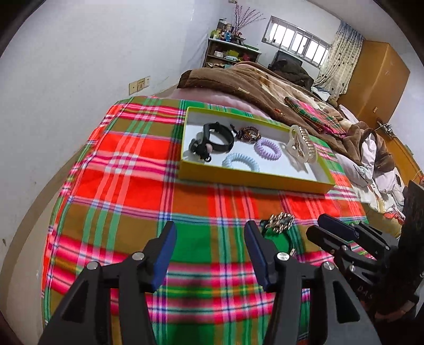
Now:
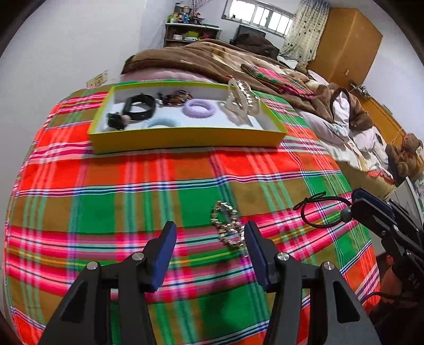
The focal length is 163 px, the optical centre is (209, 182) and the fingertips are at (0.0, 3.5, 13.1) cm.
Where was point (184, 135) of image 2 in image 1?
[264, 179]
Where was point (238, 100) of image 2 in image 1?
[298, 145]
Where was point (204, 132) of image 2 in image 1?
[279, 179]
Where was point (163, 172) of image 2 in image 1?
[249, 210]
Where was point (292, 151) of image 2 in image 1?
[334, 199]
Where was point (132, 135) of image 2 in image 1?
[223, 171]
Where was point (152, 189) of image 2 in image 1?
[242, 225]
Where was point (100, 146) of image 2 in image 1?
[187, 173]
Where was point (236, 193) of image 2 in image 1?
[301, 235]
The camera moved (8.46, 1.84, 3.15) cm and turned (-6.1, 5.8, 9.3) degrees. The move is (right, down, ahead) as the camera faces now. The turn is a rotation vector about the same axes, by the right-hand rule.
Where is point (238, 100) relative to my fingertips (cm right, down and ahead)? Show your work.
In image 1: (298, 145)
Lens distortion: too large to triangulate
Estimated depth ≈ 27.5 cm
Right of the camera ≈ 5.6 cm
Down from the camera ≈ -15.5 cm
Offset = (right, down, depth) − fingertips = (5.6, -15.5, 27.5) − (0.0, 3.5, 13.1) = (5.6, -19.0, 14.4) cm
Between the fingers? no
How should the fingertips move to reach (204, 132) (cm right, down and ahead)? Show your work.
In image 1: (279, 179)
Lens distortion: too large to triangulate
Estimated depth ≈ 19.0 cm
Right of the camera ≈ -0.5 cm
Down from the camera ≈ -6.0 cm
Offset = (right, down, depth) − fingertips = (-0.5, -6.0, 19.0) − (0.0, 3.5, 13.1) = (-0.5, -9.5, 5.9) cm
Between the fingers? no
